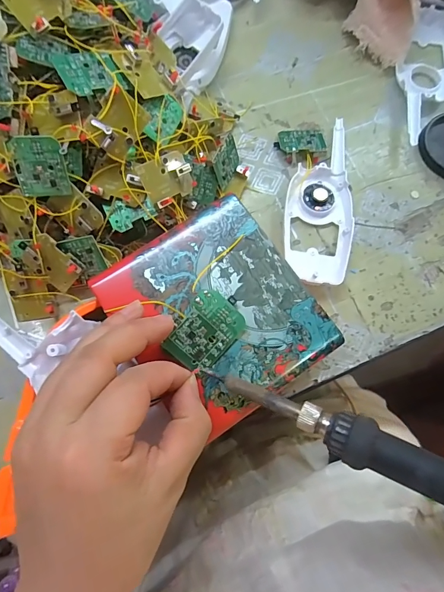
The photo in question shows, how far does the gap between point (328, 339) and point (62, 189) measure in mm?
215

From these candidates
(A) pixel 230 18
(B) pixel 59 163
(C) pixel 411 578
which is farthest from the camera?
(A) pixel 230 18

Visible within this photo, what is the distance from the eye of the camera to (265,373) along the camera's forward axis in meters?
0.205

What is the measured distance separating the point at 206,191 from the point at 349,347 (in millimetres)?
178

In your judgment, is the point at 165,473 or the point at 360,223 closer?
the point at 165,473

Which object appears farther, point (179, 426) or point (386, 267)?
point (386, 267)

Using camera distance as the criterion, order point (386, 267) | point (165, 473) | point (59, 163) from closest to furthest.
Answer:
point (165, 473)
point (59, 163)
point (386, 267)

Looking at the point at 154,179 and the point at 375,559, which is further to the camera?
the point at 154,179

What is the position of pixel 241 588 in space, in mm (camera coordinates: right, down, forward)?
(12, 183, 227)

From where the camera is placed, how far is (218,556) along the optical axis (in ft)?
0.834

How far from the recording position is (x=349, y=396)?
0.413 metres

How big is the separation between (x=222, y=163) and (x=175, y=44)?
0.138m

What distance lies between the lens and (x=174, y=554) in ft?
1.010

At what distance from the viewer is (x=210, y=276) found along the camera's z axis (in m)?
0.218

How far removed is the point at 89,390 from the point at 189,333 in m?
0.062

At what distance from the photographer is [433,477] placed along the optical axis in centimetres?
14.5

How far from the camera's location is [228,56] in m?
0.370

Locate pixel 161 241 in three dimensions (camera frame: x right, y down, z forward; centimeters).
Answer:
(-3.8, -3.4, 22.4)

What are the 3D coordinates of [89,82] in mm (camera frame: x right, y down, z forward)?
(-93, -150, 254)

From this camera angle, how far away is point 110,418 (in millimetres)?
147

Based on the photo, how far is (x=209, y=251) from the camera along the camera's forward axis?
221 mm

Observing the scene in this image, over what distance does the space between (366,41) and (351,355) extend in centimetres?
31.0

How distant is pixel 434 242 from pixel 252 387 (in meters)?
0.241
